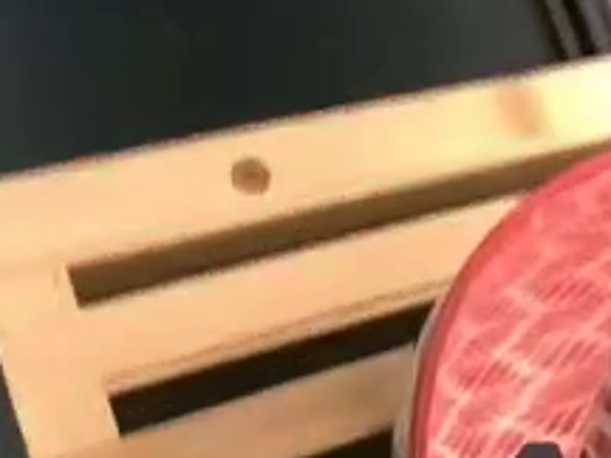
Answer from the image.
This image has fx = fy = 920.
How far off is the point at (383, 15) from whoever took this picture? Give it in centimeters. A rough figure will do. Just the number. 43
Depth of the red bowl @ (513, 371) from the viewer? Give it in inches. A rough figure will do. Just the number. 6
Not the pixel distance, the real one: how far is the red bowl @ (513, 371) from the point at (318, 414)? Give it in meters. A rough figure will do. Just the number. 0.06
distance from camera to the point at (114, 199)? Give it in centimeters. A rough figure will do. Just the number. 20
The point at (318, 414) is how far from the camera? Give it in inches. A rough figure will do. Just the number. 8
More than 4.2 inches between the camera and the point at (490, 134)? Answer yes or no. Yes.
